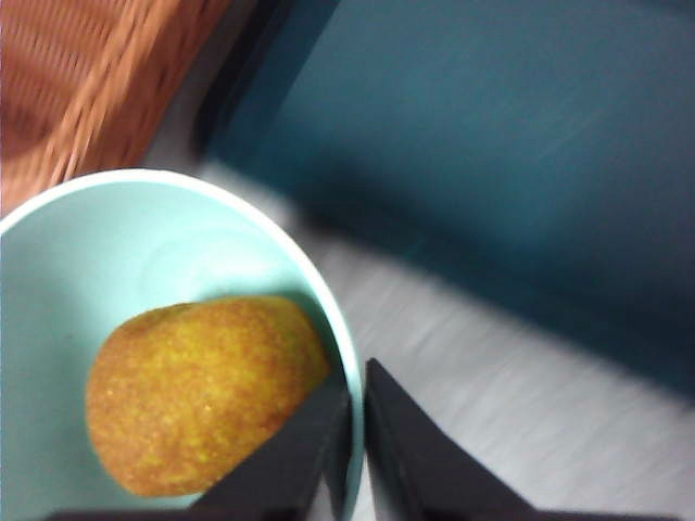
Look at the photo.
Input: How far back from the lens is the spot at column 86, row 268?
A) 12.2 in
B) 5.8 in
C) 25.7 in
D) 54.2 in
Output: B
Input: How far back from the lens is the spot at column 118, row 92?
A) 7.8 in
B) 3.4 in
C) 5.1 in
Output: A
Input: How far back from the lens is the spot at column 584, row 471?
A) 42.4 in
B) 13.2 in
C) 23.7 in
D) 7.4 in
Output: D
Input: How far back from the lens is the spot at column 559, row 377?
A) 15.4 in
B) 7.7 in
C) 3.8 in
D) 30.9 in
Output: B
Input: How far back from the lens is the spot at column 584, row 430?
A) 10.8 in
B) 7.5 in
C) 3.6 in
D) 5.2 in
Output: B
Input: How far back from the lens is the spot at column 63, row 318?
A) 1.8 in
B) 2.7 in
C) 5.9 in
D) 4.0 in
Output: C
